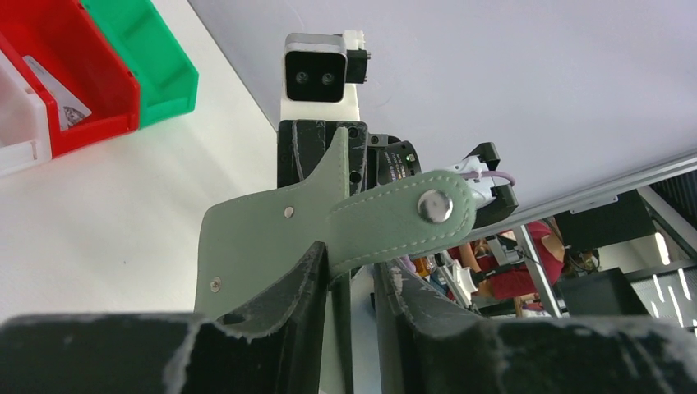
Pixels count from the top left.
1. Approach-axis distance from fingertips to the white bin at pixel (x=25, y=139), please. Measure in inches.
Still 7.8 in.
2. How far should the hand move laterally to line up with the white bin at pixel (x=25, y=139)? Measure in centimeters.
33.5 cm to the left, roughly.
